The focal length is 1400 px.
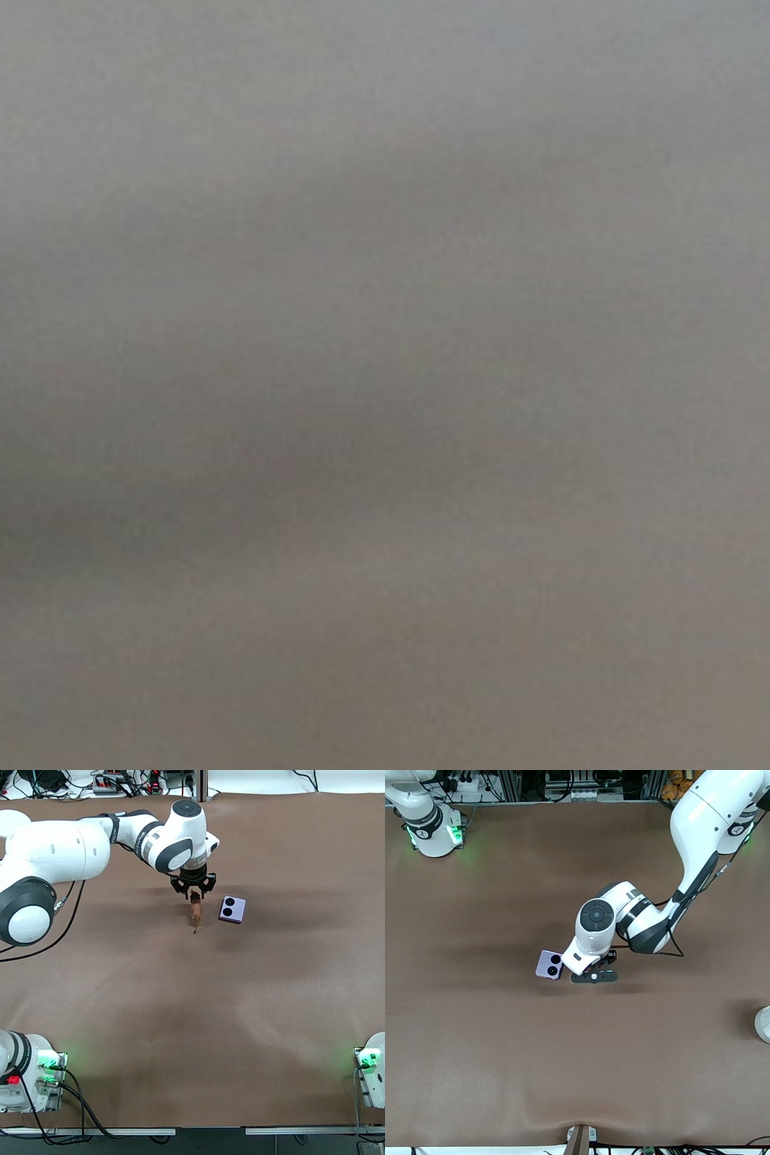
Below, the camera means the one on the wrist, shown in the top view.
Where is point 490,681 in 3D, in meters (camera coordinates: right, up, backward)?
(0.046, -0.128, -0.598)

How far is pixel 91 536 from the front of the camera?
0.61 meters

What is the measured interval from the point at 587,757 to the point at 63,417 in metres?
0.27

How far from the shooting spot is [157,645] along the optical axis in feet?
2.03

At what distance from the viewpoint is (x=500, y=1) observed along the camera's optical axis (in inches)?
20.31

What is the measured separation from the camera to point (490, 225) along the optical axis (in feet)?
1.77

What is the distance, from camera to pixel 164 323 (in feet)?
1.88

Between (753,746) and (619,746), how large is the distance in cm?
5.7

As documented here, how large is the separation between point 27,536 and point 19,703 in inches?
3.24

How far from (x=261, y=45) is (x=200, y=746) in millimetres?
308

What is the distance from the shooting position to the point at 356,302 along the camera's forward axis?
55.8cm

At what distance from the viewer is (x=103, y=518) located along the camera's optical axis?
1.983 feet

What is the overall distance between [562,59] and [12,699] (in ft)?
1.22

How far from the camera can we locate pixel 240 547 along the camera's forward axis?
59.8 centimetres

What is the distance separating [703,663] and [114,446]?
0.864ft

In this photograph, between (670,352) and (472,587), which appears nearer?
(670,352)

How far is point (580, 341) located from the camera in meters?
0.55

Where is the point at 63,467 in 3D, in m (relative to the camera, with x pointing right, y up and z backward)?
(-0.135, -0.035, -0.600)

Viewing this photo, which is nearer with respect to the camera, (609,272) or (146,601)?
(609,272)

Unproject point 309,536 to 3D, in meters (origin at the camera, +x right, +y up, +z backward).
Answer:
(-0.031, -0.064, -0.591)
